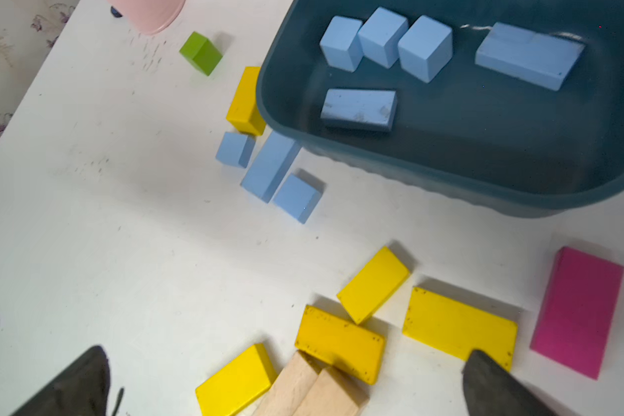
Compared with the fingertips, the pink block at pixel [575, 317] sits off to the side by 16 centimeters right.
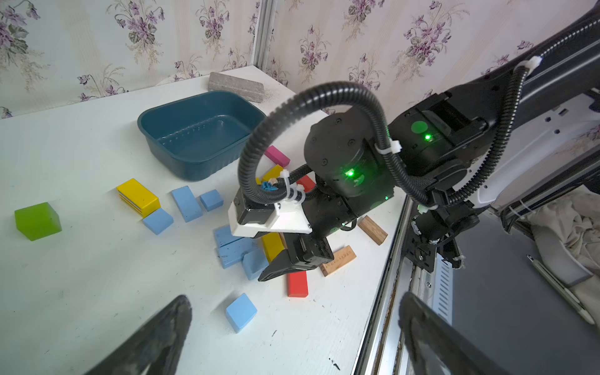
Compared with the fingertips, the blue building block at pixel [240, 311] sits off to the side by 7 centimeters left.
